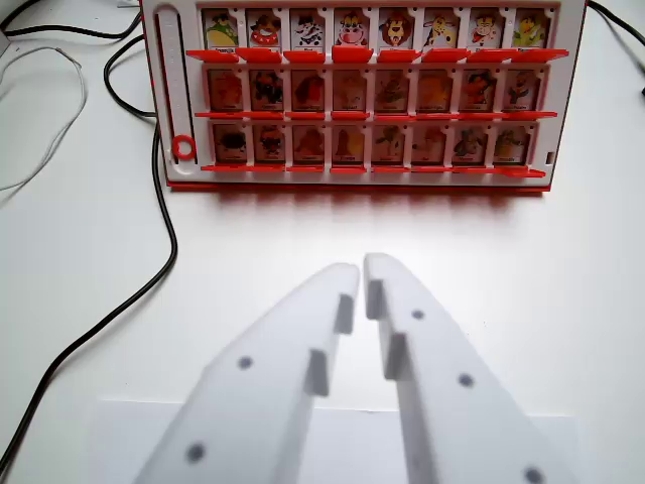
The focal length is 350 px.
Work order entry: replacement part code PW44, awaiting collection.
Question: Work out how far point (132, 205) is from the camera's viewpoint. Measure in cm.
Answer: 28.4

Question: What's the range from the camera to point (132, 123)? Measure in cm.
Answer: 32.6

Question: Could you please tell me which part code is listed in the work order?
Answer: The part code listed is PW44.

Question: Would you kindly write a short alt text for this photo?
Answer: Gripper above a white table facing a red and white board of cartoon picture cards.

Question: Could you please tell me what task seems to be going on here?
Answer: The gripper seems to be positioned to interact with the board of picture cards, though it isn't holding anything yet.

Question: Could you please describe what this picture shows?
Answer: A pale gripper points across a white surface towards a red and white board holding three rows of small cartoon pictures, with a black cable and a thin white cord on the left.

